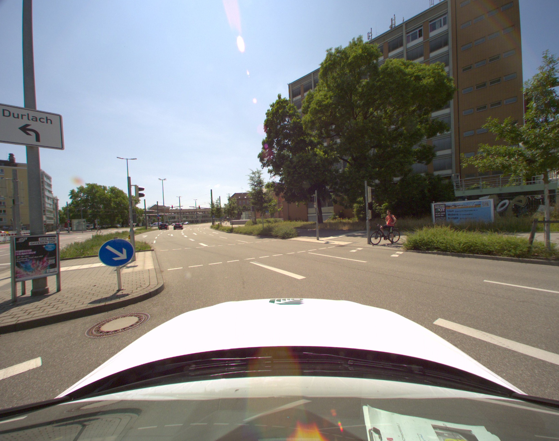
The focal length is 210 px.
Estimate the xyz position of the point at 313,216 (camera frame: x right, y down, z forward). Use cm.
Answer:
(579, -47, 4075)

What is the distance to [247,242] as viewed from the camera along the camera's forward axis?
15.8m

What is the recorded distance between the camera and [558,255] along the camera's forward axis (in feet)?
20.4

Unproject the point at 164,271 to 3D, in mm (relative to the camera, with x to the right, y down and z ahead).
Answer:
(-3777, 1639, 6611)

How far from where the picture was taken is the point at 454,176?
16.5 meters

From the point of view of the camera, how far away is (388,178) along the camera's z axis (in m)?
19.2

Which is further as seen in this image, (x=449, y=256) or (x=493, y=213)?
(x=493, y=213)

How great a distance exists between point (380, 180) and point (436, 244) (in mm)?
14206

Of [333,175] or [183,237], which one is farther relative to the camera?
[183,237]

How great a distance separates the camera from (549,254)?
6.59m

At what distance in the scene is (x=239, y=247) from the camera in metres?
12.5

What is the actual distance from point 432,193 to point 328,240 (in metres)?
16.8

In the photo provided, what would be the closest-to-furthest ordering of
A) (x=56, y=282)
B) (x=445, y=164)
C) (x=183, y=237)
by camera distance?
(x=56, y=282), (x=183, y=237), (x=445, y=164)

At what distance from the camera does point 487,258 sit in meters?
7.05

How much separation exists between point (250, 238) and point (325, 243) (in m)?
8.49

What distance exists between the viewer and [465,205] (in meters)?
14.9

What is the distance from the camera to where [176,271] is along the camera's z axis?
6573 mm

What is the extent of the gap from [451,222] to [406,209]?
10039 millimetres

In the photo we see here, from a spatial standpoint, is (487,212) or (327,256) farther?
(487,212)

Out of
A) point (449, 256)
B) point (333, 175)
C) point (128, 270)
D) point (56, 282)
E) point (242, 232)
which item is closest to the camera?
point (56, 282)

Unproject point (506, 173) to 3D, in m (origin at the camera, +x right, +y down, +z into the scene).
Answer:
(7.80, -1.58, 7.32)

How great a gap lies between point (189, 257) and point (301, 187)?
54.0 feet

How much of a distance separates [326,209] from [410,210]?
16.6m
